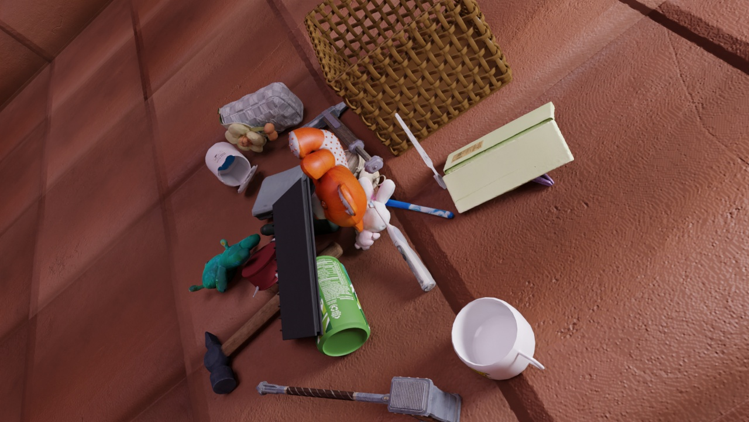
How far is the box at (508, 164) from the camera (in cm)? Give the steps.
Edges: (446, 187), (560, 131)
True size: about 19.3 cm
Size in pixels = sqrt((560 - 446)^2 + (187 - 131)^2) = 127 px
Focal length: about 540 px
Depth = focal length * true size / size in pixels = 540 * 19.3 / 127 = 82.1 cm
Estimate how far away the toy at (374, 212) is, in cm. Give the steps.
Edges: (367, 176), (362, 250)
True size: about 12.6 cm
Size in pixels = sqrt((367 - 362)^2 + (250 - 176)^2) = 74 px
Depth = focal length * true size / size in pixels = 540 * 12.6 / 74 = 91.9 cm
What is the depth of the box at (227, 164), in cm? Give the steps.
Edges: (208, 148), (249, 182)
True size: about 11.6 cm
Size in pixels = sqrt((249 - 208)^2 + (182 - 148)^2) = 53 px
Depth = focal length * true size / size in pixels = 540 * 11.6 / 53 = 118.2 cm
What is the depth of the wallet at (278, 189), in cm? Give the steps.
Edges: (298, 165), (254, 216)
True size: about 13.4 cm
Size in pixels = sqrt((298 - 254)^2 + (216 - 165)^2) = 67 px
Depth = focal length * true size / size in pixels = 540 * 13.4 / 67 = 108.0 cm
